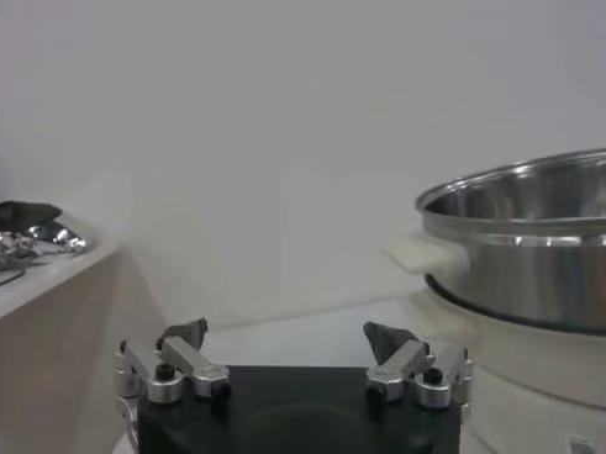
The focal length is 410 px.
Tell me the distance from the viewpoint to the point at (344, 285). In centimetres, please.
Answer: 71.1 cm
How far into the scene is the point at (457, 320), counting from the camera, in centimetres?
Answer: 33.7 cm
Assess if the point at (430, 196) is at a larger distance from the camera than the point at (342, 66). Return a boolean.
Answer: false
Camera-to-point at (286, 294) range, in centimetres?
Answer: 71.2 cm
